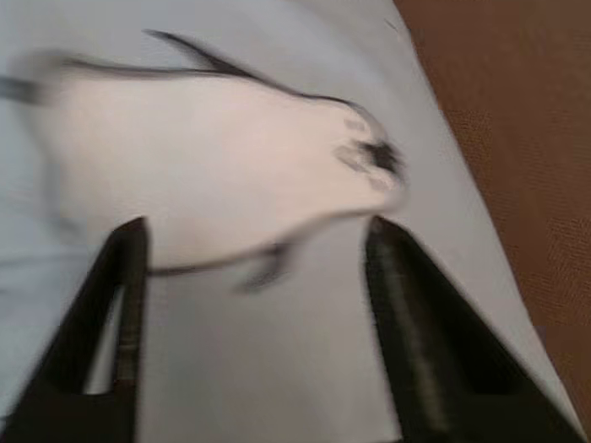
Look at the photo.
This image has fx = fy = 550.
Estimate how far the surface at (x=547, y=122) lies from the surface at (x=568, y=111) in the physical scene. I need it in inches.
The segment joining the surface at (x=568, y=111) and the surface at (x=547, y=122) has a length of 0.5 inches.
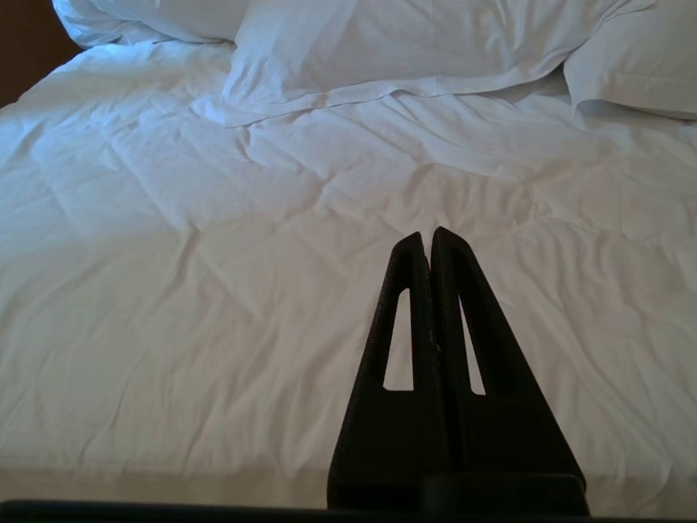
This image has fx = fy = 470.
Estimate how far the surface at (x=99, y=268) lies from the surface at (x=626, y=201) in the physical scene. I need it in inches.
The segment joining the surface at (x=626, y=201) and the surface at (x=99, y=268) has a length of 26.9 inches.
